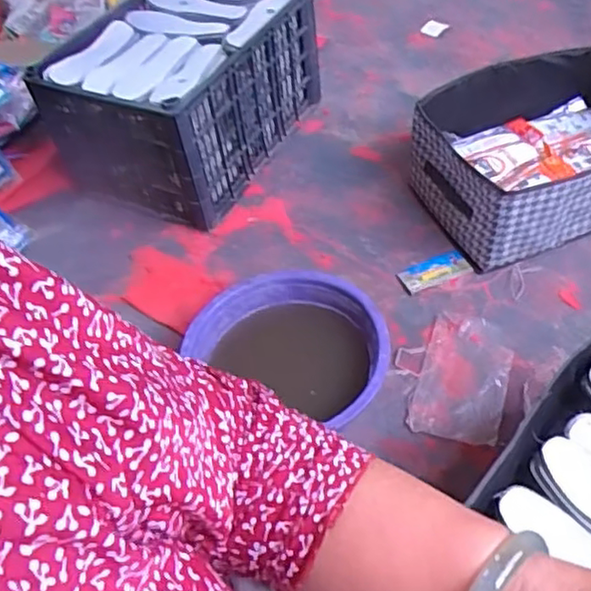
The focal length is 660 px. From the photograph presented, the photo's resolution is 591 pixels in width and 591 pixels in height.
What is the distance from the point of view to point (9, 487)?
0.22 meters

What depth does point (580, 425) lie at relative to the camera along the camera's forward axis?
0.79 metres

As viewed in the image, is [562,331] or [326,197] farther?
[326,197]

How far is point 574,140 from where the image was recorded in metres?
1.24

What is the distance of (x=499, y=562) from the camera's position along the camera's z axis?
33.3cm

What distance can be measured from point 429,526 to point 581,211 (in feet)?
2.86

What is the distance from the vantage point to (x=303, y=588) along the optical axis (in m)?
0.38

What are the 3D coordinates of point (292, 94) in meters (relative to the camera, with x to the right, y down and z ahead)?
(-0.008, -0.461, 1.498)

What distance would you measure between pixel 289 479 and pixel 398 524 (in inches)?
2.53

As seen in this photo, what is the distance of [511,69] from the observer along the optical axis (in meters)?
1.23

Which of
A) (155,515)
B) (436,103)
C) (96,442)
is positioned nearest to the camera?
(96,442)

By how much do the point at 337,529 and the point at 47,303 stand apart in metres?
0.20

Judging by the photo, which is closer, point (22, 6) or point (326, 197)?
point (326, 197)

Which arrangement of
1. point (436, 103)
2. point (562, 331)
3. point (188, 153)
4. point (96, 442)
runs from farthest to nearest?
point (436, 103), point (188, 153), point (562, 331), point (96, 442)

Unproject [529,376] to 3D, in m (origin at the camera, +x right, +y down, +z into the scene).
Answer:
(0.354, 0.122, 0.989)

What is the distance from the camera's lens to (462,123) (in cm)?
136.9

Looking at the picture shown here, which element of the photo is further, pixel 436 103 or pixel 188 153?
pixel 436 103

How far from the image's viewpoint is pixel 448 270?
114.7 centimetres

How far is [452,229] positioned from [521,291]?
0.16 metres

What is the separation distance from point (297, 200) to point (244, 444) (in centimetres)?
100.8

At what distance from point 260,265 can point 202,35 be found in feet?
1.70

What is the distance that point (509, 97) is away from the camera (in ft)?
4.25

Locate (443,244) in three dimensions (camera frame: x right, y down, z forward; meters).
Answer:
(0.269, -0.093, 1.192)
